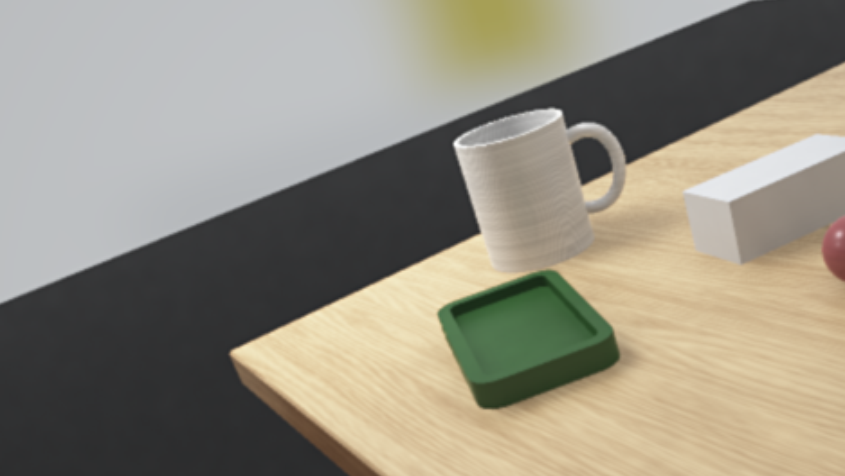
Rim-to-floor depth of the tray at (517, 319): 0.008 m
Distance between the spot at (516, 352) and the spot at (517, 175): 0.170 m
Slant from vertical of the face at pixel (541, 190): 0 deg
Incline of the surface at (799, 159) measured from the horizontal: 1 deg
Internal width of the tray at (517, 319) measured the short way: 0.068 m
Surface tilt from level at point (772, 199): 90 deg
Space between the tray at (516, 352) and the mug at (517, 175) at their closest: 0.051 m
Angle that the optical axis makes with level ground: 15 deg
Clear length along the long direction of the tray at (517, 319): 0.126 m
